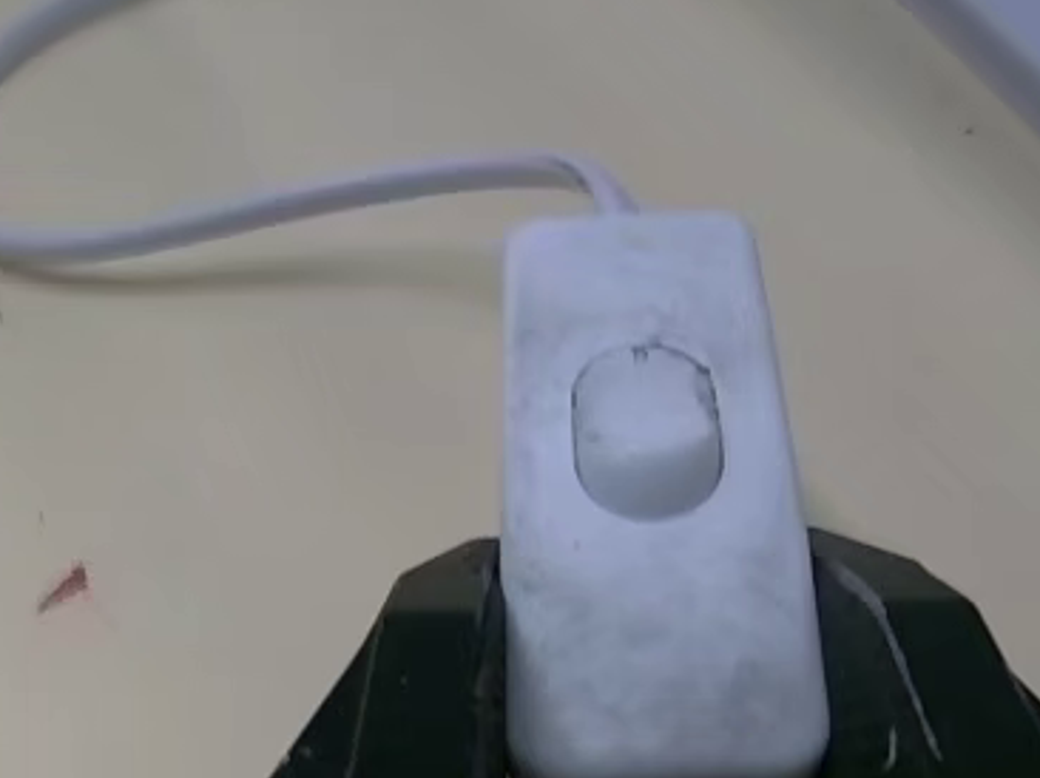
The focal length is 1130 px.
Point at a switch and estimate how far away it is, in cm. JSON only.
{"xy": [652, 495], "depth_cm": 8.7}
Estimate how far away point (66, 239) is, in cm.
16.7
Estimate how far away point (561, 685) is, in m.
0.081
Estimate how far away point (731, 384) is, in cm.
9.3
